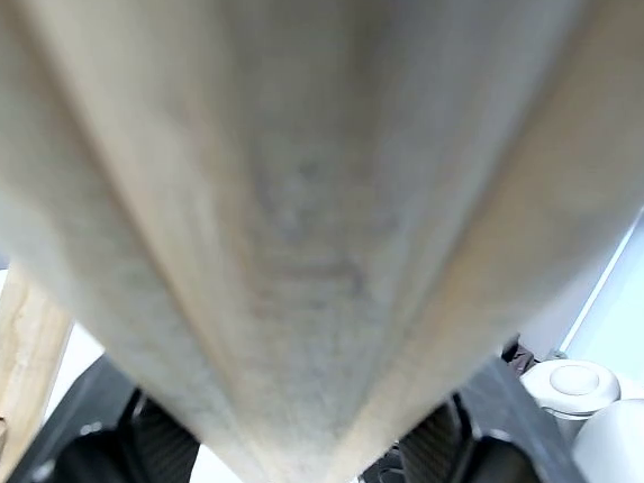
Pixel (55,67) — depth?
0.034 meters

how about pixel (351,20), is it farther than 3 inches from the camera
no

